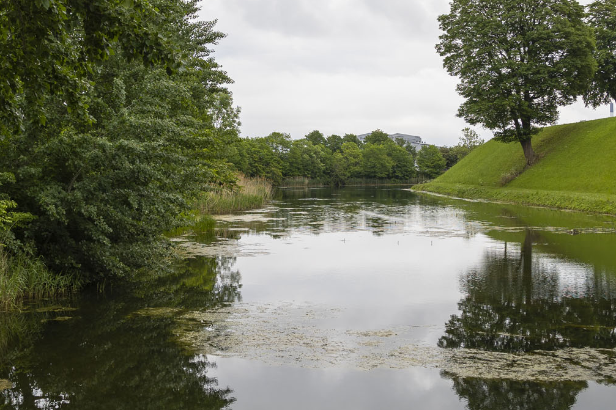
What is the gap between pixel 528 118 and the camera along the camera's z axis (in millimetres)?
49122

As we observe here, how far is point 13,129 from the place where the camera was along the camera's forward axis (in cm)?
779

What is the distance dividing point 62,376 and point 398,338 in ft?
17.8

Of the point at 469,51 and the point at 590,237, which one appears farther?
the point at 469,51

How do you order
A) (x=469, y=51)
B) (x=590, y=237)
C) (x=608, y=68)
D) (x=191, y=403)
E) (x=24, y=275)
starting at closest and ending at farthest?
1. (x=191, y=403)
2. (x=24, y=275)
3. (x=590, y=237)
4. (x=469, y=51)
5. (x=608, y=68)

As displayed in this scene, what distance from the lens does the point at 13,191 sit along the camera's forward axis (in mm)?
13182

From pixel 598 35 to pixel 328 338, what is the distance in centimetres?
5933

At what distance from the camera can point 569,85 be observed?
1884 inches

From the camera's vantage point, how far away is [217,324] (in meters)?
11.7

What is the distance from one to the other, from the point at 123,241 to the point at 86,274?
117 centimetres

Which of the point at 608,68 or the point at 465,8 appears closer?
the point at 465,8

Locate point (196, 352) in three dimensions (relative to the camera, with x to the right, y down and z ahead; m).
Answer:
(-1.80, 2.33, 9.98)

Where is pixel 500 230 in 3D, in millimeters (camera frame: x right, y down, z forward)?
(8364, 1050, 28267)

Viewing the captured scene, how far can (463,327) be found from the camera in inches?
455

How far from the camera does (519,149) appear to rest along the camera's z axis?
57835 millimetres

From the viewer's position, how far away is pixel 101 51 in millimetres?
7332

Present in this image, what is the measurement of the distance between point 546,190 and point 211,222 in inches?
976

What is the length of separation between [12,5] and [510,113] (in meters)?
46.3

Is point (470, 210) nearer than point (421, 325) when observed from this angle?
No

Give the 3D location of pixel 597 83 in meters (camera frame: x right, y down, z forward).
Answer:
(27.40, -11.70, 61.28)

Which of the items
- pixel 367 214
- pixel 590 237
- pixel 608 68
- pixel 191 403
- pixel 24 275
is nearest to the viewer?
pixel 191 403

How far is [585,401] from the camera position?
7940mm

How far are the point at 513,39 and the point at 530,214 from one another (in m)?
18.2
